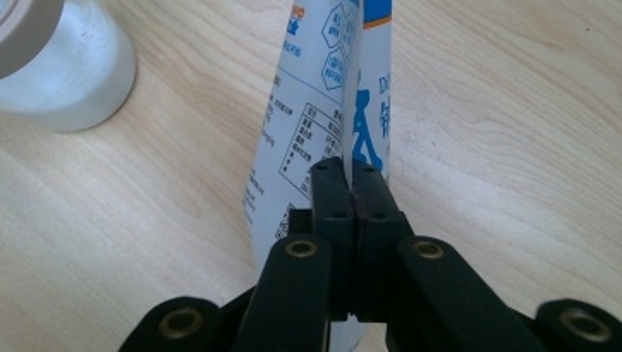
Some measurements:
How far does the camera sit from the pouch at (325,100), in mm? 127 millimetres
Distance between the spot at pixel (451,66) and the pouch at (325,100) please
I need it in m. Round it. 0.15 metres
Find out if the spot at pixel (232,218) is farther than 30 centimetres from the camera no
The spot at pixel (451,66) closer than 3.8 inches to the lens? no
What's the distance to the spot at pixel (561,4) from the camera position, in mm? 247 millimetres
